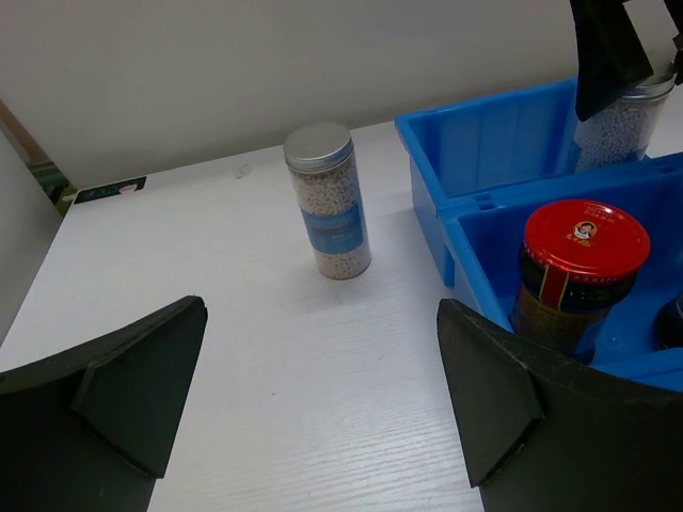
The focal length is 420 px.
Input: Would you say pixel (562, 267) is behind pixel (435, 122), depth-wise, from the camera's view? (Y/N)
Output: N
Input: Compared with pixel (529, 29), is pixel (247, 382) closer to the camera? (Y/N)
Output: Y
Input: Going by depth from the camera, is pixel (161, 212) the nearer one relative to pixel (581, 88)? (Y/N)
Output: N
